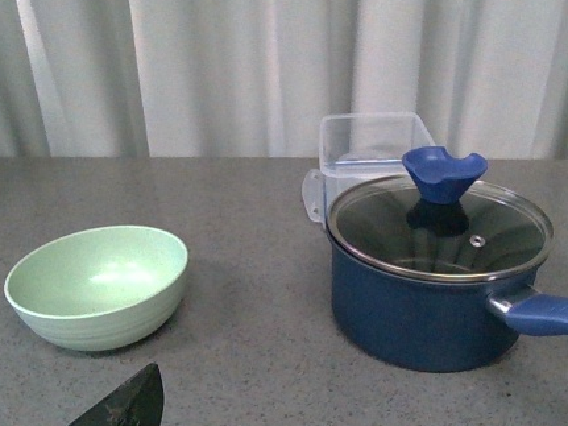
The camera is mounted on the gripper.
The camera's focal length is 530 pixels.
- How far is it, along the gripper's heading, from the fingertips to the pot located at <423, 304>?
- 20.7 centimetres.
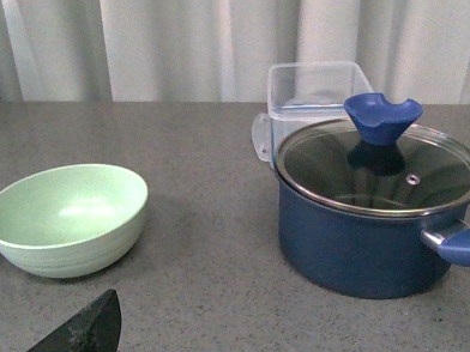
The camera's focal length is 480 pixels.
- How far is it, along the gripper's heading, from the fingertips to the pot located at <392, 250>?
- 20.3 centimetres.
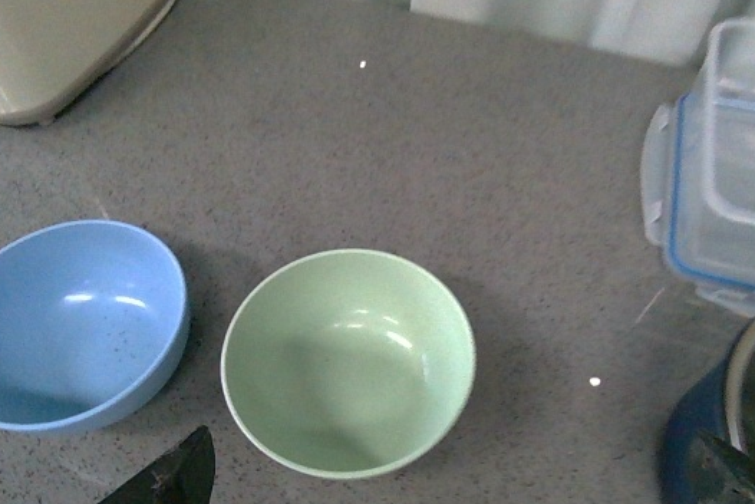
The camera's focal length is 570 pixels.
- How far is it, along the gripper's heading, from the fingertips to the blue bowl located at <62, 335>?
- 22.2 centimetres.
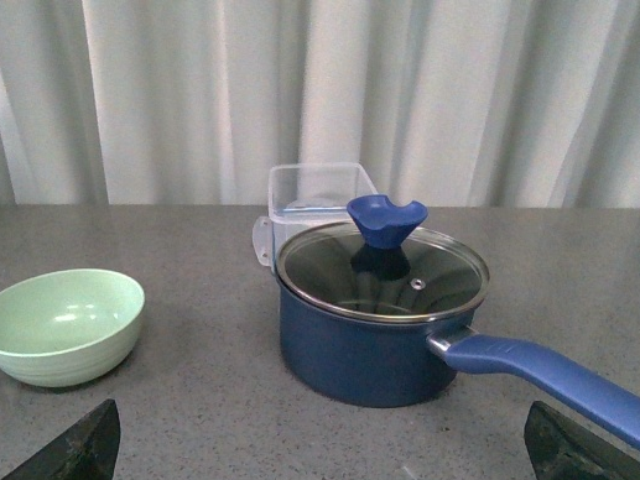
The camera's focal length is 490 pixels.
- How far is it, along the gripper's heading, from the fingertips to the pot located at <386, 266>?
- 26.6 centimetres.
